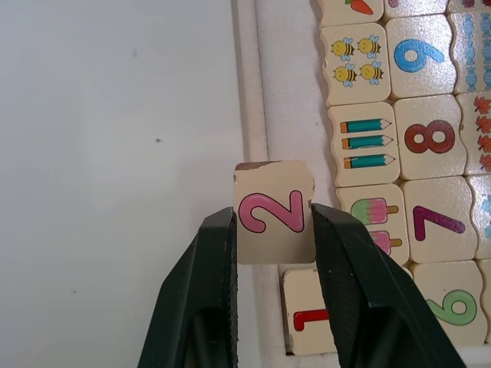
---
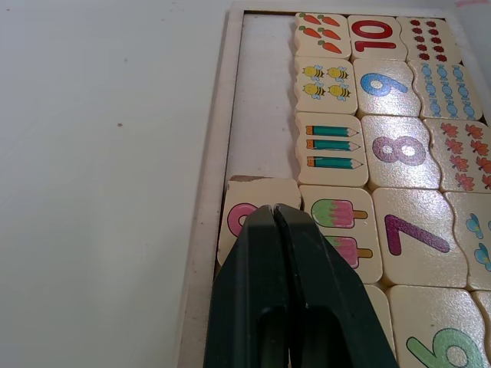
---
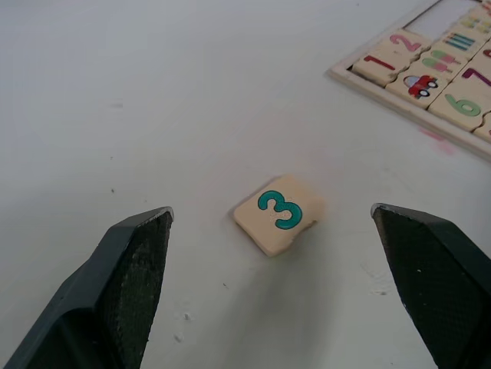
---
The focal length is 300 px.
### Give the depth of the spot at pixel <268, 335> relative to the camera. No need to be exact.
Roughly 10 centimeters from the viewpoint.

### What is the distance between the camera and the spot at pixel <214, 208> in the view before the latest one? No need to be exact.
11 centimeters from the camera.

